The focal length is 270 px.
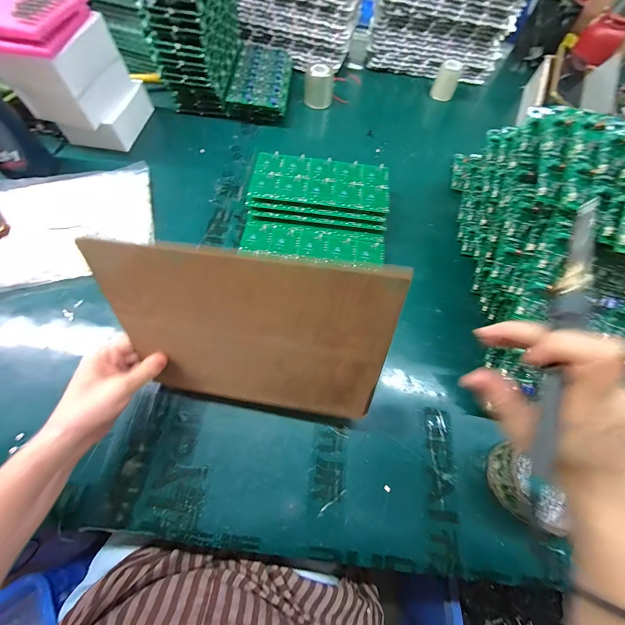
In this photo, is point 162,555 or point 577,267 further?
point 162,555

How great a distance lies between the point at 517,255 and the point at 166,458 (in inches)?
18.74

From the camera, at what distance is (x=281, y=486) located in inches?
12.39

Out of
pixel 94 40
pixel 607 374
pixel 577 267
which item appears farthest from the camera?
pixel 94 40

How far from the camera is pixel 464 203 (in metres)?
0.467

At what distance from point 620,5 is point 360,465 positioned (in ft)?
3.308

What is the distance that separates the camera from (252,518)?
0.299 meters

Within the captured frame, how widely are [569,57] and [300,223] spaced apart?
0.795m

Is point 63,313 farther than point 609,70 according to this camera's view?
No

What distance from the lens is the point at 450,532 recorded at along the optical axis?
0.998 feet

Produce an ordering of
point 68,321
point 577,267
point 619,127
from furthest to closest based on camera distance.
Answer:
1. point 68,321
2. point 619,127
3. point 577,267

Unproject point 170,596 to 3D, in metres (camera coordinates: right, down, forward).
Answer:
(-0.160, 0.320, 0.308)

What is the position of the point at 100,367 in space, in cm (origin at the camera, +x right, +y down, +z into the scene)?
(-20.5, 5.3, 26.5)

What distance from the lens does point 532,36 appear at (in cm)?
69.5

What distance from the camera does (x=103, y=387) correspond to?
26.0 cm

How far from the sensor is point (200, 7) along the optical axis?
1.443 feet

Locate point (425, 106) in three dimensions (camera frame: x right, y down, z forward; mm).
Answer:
(280, -510, 679)

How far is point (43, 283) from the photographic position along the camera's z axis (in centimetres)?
39.4

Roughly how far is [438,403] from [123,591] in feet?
1.464

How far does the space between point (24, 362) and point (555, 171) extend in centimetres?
65.0

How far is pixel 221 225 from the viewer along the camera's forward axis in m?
0.463

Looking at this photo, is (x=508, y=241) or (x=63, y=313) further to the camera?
(x=63, y=313)

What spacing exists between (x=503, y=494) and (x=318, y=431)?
8.58 inches
